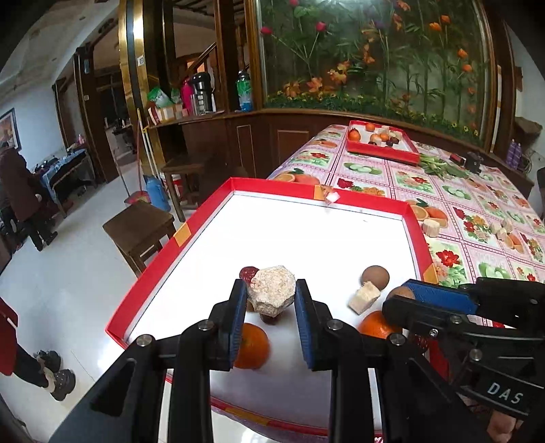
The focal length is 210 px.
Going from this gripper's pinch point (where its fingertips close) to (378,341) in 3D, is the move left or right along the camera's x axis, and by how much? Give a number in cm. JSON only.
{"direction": "right", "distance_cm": 4.1}

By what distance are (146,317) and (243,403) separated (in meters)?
0.12

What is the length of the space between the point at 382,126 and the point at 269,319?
721mm

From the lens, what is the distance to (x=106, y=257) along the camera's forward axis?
1.27m

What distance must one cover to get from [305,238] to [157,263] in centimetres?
15.9

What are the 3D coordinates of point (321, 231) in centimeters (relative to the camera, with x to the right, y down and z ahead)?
(5.9, 0.1, 23.9)

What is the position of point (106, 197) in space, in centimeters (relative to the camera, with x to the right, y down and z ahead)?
(-219.9, -45.5, 217.0)

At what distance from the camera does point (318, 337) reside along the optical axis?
2.70 inches

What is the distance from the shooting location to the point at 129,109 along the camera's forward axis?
146.8cm

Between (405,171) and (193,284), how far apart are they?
0.47 m

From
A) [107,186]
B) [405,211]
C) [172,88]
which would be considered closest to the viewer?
[405,211]

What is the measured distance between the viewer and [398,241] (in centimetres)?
21.7

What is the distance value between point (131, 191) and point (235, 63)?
188.2 centimetres

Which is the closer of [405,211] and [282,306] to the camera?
[282,306]

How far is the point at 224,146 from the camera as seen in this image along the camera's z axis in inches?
54.49

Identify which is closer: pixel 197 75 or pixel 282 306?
pixel 282 306

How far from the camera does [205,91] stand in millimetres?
1387

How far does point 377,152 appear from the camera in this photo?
0.44 meters

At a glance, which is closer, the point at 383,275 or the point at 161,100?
the point at 383,275

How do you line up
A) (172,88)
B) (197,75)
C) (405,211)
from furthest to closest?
1. (172,88)
2. (197,75)
3. (405,211)

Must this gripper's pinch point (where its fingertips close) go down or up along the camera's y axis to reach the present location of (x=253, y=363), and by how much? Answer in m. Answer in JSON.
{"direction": "down", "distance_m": 0.051}

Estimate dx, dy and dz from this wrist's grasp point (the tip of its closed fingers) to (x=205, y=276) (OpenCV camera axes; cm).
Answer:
(-6.3, 0.9, 6.6)

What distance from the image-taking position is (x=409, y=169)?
0.41 meters

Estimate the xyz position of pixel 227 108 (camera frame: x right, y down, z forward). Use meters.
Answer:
(-0.316, -0.902, 1.342)

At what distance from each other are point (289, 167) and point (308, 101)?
111.2 cm

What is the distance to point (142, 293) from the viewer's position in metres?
0.16

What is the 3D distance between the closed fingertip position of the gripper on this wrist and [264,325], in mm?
45
